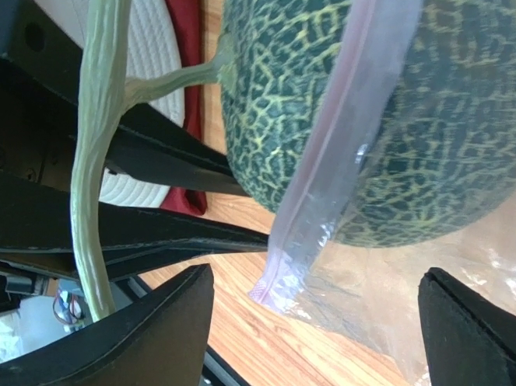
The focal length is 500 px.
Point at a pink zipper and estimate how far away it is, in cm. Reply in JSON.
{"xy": [355, 129], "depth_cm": 12.6}
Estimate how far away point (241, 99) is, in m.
0.15
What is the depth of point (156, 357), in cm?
9.9
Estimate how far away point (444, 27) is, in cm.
12.2
